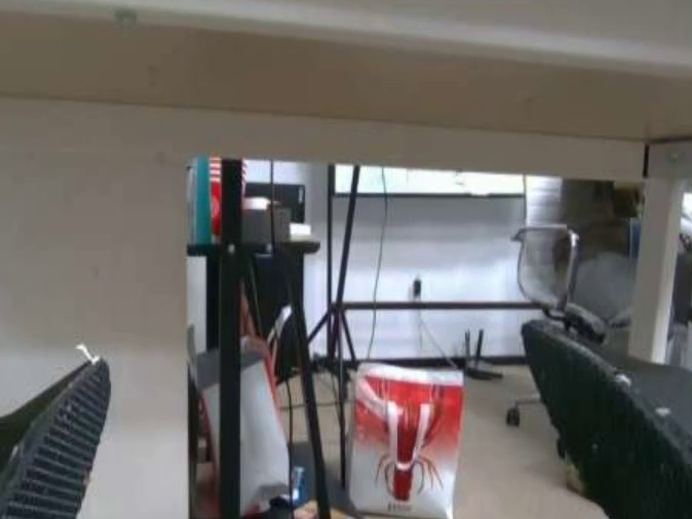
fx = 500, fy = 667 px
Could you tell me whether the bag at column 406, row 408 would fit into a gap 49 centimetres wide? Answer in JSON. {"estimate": true}
